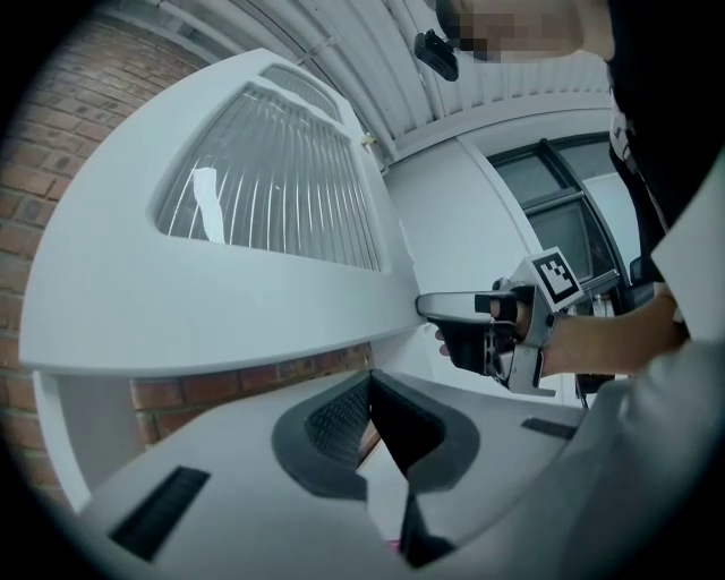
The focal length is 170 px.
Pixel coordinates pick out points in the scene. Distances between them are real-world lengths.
The distance from pixel (476, 272) to pixel (397, 195) is 91.3 cm.
From the lens, pixel (461, 264) is about 106.4 cm away.
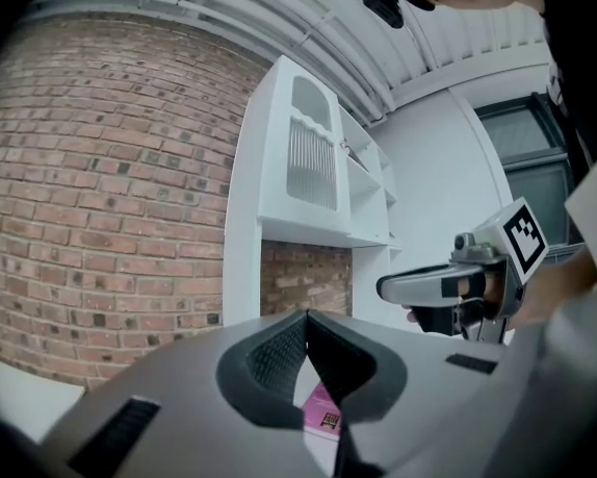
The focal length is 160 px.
The distance from the door at (312, 162) to pixel (277, 298) is 53.9 cm.
From the lens, pixel (342, 306) is about 94.4 cm away.
